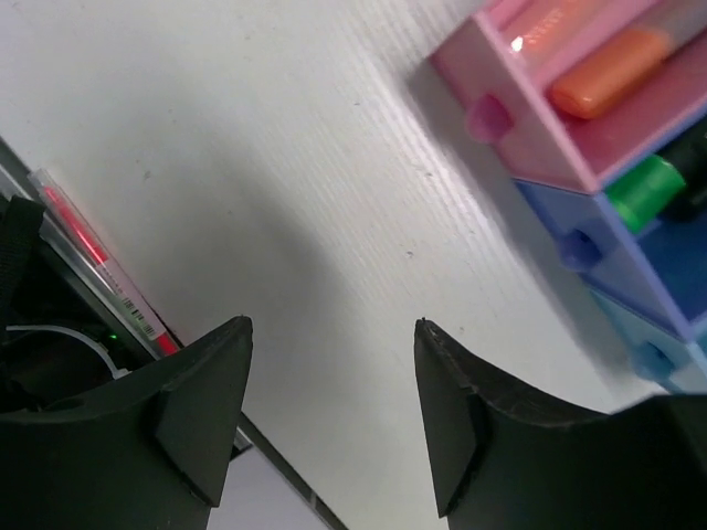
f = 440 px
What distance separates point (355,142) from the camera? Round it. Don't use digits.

eight inches

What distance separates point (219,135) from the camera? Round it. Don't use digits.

eight inches

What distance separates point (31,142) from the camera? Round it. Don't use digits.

eight inches

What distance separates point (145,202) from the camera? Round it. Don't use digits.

nine inches

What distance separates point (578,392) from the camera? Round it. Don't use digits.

ten inches

